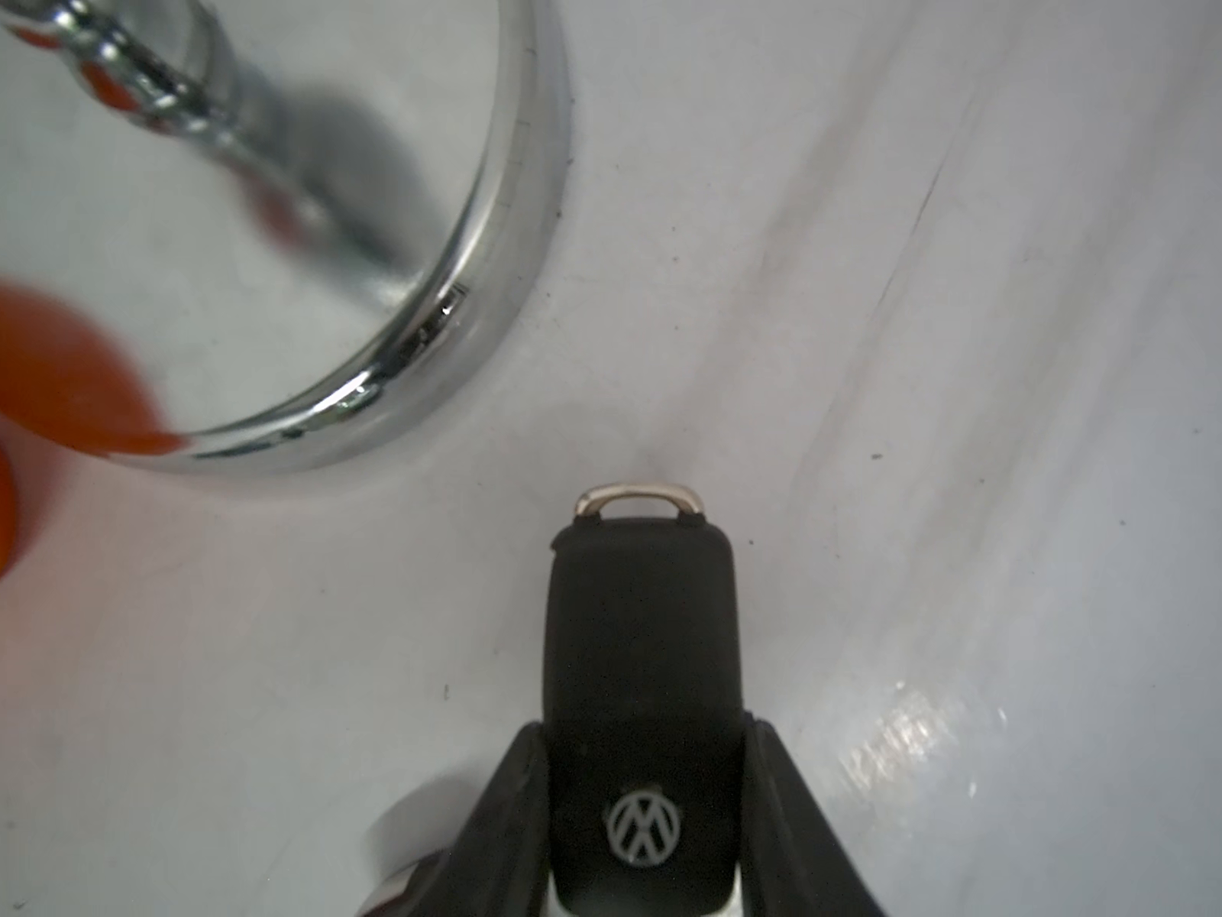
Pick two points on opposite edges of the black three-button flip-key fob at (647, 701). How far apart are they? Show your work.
Real span ≈ 3.2 cm
Edge pixels: (543, 701), (741, 701)
Span in pixels = 741 − 543 = 198 px
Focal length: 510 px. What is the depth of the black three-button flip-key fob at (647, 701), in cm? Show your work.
Depth = focal length × real span ÷ span in pixels = 510 × 3.2 ÷ 198 = 8.2 cm
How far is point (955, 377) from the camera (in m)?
0.113
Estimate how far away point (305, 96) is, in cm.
9.9
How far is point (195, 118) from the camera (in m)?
0.098
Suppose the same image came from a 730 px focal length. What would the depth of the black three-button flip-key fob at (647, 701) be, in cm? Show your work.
Depth = focal length × real span ÷ span in pixels = 730 × 3.2 ÷ 198 = 11.8 cm
